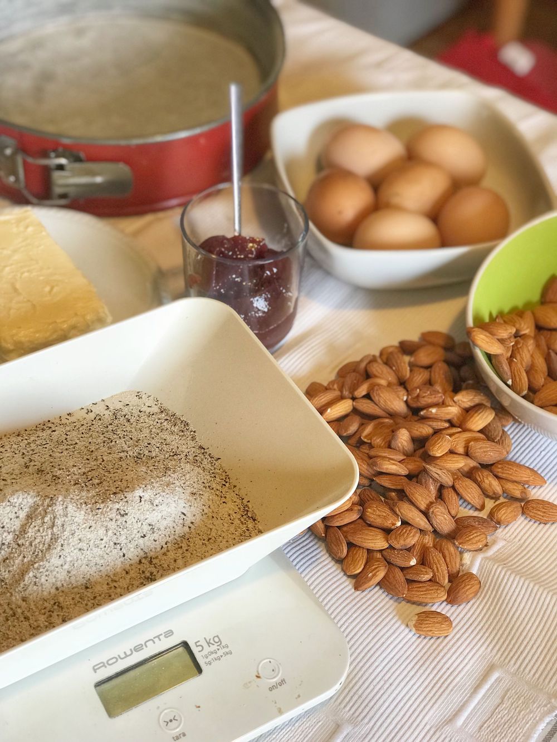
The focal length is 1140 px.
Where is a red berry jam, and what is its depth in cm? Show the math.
Location: (252, 283)
Edges: (213, 237), (289, 331)
Span in pixels = √((289 − 213)² + (331 − 237)²) = 121 px
True span ≈ 6.4 cm
Depth = focal length × true span ÷ span in pixels = 1140 × 6.4 ÷ 121 = 60.3 cm
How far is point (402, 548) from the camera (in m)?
0.54
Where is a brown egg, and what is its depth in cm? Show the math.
Location: (396, 231)
Edges: (356, 231), (438, 231)
Span in pixels = 438 − 356 = 82 px
True span ≈ 4.7 cm
Depth = focal length × true span ÷ span in pixels = 1140 × 4.7 ÷ 82 = 65.3 cm
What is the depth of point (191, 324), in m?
0.55
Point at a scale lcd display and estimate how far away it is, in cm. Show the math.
Location: (147, 679)
Edges: (100, 701), (194, 656)
Span in pixels = √((194 − 100)² + (701 − 656)²) = 104 px
True span ≈ 4.4 cm
Depth = focal length × true span ÷ span in pixels = 1140 × 4.4 ÷ 104 = 48.2 cm
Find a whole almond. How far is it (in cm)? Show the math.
Location: (517, 472)
Edges: (492, 466), (545, 481)
Span in pixels = √((545 − 492)² + (481 − 466)²) = 55 px
True span ≈ 2.8 cm
Depth = focal length × true span ÷ span in pixels = 1140 × 2.8 ÷ 55 = 58.0 cm
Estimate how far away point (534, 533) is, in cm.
55.7
